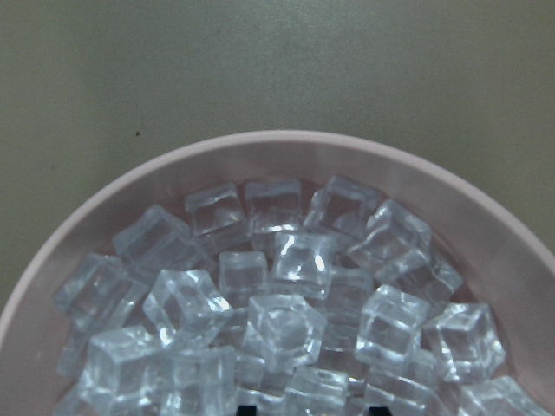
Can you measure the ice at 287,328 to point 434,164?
About 5 inches
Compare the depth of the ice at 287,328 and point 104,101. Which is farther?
Point 104,101
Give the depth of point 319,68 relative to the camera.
About 9 inches
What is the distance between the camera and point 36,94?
About 9 inches
